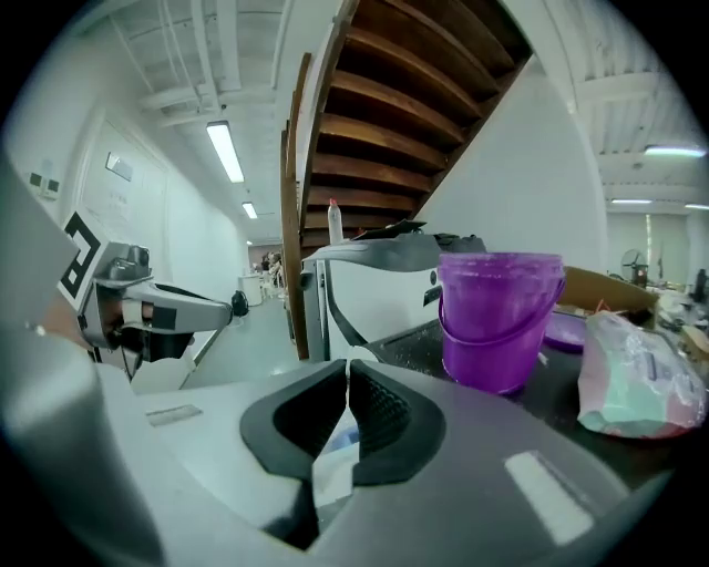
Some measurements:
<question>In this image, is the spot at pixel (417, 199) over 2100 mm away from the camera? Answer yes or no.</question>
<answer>No.</answer>
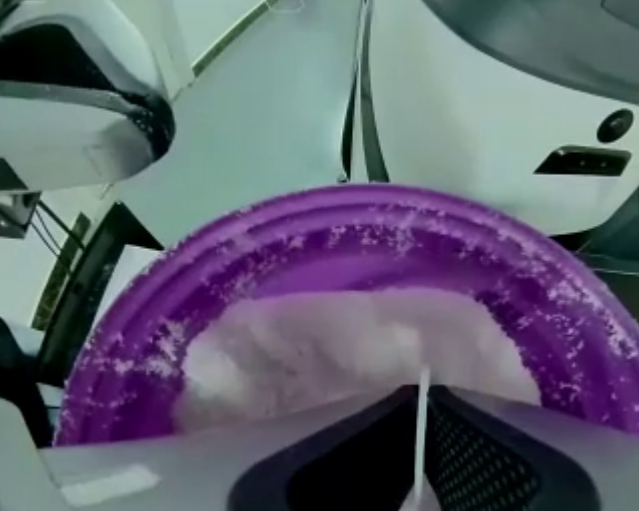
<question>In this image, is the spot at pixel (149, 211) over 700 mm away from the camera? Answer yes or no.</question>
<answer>Yes.</answer>
